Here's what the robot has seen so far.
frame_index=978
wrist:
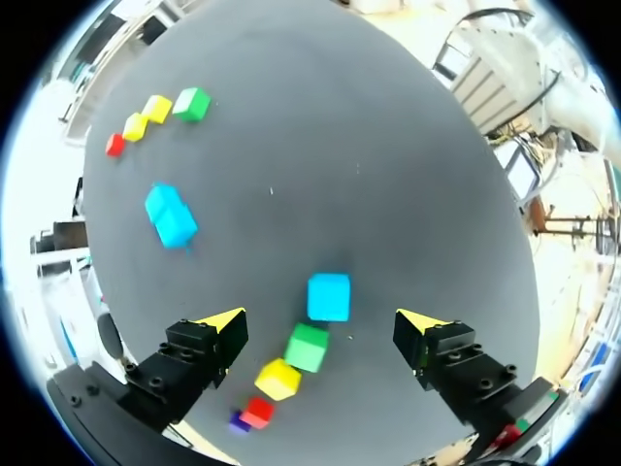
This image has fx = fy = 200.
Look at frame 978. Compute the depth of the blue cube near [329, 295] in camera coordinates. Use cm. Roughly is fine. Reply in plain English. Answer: About 14 cm from the camera.
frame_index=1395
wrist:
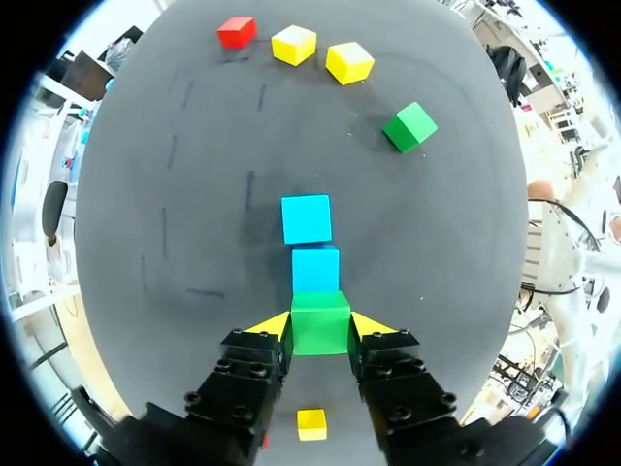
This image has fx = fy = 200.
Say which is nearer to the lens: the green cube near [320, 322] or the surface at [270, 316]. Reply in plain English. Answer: Looks like the green cube near [320, 322].
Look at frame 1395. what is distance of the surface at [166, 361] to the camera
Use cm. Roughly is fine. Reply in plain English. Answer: Estimated at 15 cm.
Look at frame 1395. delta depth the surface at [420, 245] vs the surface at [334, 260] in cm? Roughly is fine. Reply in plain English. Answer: It's 4 cm deeper.
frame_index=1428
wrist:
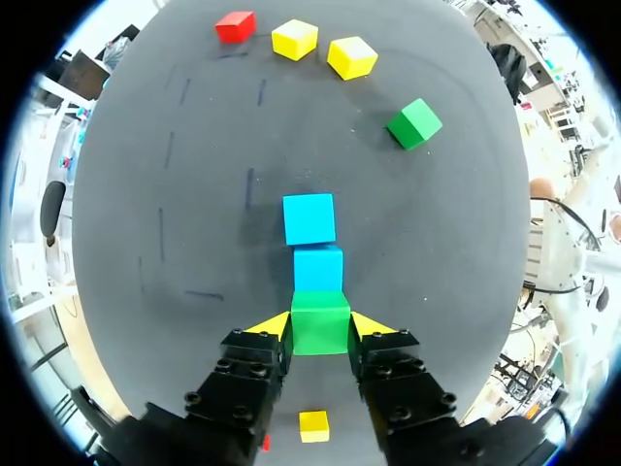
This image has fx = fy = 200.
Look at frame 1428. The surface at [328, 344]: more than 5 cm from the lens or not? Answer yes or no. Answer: yes
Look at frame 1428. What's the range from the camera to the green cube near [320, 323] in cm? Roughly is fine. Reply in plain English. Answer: I'd estimate 10 cm.
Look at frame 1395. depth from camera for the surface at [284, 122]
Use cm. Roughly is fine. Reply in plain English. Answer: Maybe 15 cm.
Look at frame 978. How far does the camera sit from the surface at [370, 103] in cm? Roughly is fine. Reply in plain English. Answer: 16 cm.
